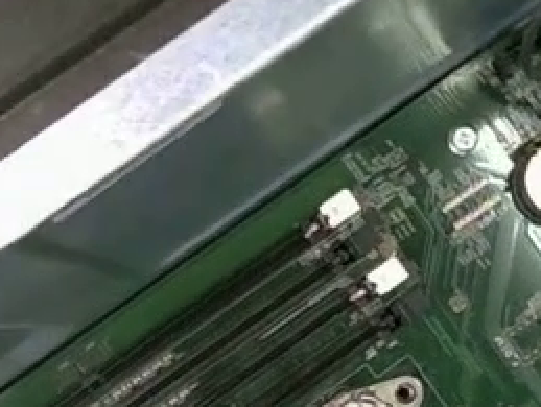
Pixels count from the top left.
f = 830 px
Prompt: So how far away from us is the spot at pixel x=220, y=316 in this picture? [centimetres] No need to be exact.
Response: 22

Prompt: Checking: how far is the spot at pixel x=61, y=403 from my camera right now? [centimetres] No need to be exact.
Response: 21

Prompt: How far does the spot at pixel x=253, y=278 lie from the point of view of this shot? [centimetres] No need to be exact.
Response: 22

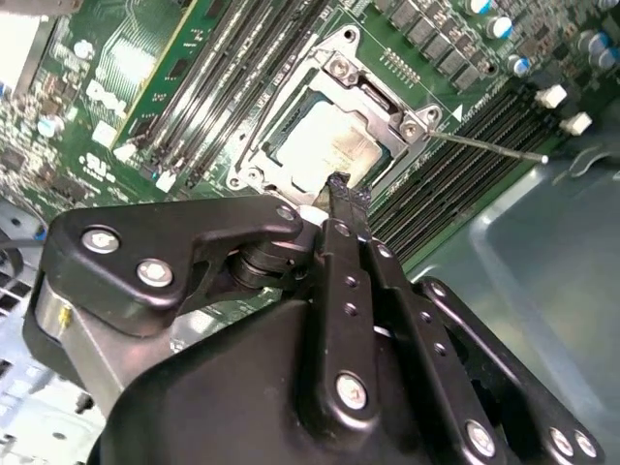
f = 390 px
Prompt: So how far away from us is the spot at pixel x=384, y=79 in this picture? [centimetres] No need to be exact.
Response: 18

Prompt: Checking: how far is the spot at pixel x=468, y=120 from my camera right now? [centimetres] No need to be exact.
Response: 19

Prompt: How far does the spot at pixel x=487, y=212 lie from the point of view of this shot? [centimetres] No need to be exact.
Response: 22

